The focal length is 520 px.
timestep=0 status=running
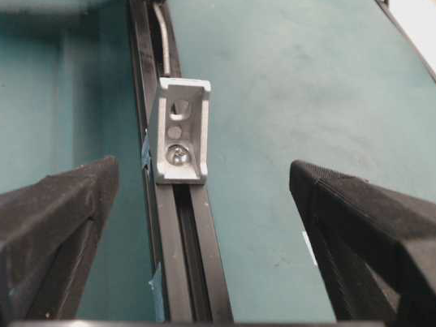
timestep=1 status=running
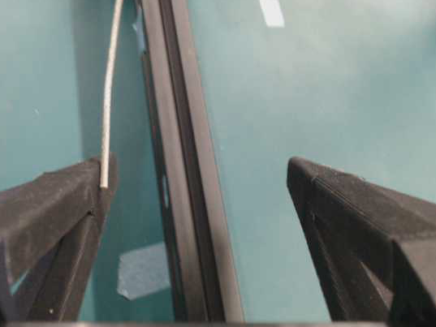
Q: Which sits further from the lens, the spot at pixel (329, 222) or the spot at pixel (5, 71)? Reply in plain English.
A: The spot at pixel (5, 71) sits farther back.
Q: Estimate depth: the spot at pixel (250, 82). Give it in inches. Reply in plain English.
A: The camera is 10.1 inches from the spot at pixel (250, 82).
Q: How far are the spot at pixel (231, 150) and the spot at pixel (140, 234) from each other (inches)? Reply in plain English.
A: They're about 2.3 inches apart.
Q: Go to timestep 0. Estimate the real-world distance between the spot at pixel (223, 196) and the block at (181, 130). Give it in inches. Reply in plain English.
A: Somewhere around 2.0 inches.
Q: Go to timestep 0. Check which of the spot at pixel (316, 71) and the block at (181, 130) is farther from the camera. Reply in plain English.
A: Looks like the spot at pixel (316, 71).
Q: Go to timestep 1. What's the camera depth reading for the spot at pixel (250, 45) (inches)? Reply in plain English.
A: Estimated at 10.4 inches.
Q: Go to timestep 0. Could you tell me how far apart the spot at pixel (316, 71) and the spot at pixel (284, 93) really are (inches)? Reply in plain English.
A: I get 1.5 inches.
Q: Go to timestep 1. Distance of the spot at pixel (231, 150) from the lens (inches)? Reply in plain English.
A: I'd say 9.3 inches.
